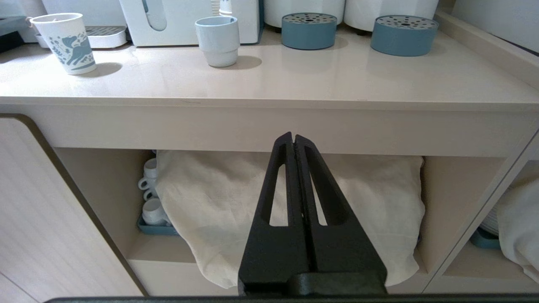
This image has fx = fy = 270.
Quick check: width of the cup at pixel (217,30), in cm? 7.2 cm
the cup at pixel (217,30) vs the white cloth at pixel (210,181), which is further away the white cloth
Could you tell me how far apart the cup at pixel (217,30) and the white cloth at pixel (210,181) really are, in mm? 394 mm
